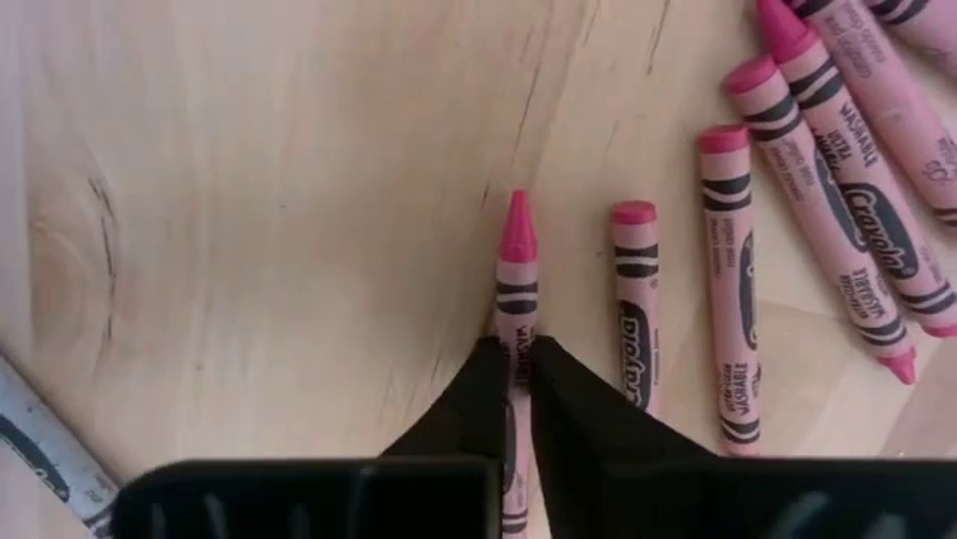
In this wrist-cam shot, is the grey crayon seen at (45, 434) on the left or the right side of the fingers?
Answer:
left
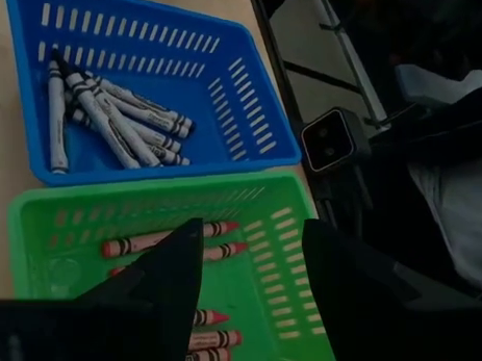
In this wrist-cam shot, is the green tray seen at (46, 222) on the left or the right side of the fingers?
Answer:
left
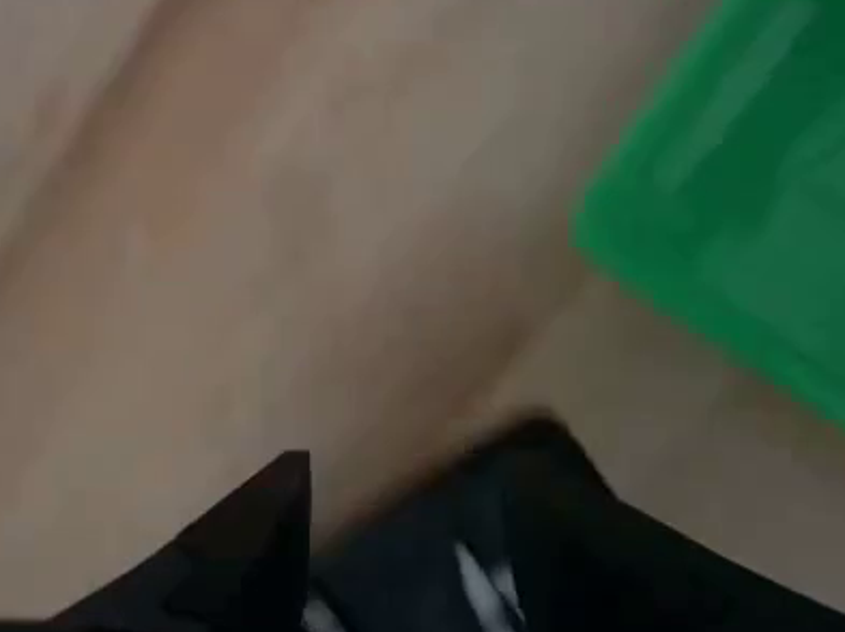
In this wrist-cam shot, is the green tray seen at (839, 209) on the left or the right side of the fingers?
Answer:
right
